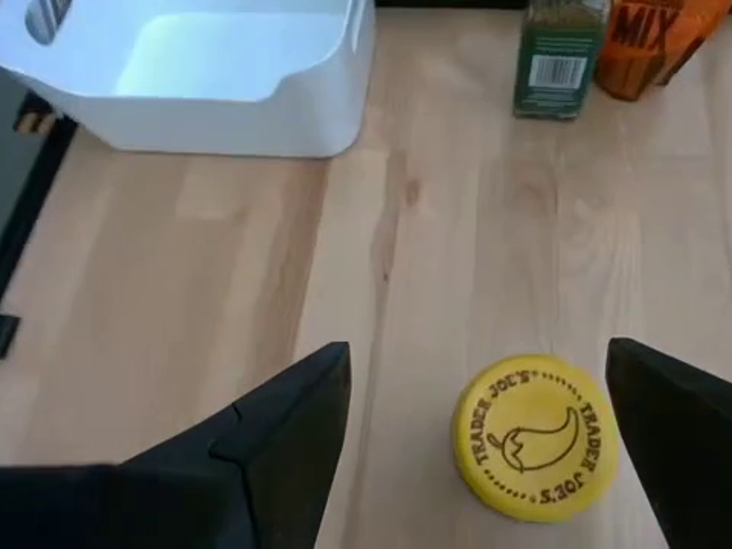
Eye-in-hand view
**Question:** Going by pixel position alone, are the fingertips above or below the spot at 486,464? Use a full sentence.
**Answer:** In the photo, the fingertips are above the spot at 486,464.

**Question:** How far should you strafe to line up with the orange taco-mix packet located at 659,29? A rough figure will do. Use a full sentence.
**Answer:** The side-to-side move that centers the gripper on the orange taco-mix packet located at 659,29 is 5 inches right.

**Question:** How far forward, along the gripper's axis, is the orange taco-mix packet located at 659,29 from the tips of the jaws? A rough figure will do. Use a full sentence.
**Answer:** Along where the gripper points, the separation between its tips and the orange taco-mix packet located at 659,29 is 8 inches.

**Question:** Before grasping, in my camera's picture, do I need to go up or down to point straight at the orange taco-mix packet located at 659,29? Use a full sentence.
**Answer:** From the wrist cam's viewpoint, getting the tool on the orange taco-mix packet located at 659,29 means going up.

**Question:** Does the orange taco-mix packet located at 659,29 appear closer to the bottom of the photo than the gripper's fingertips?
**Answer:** No.

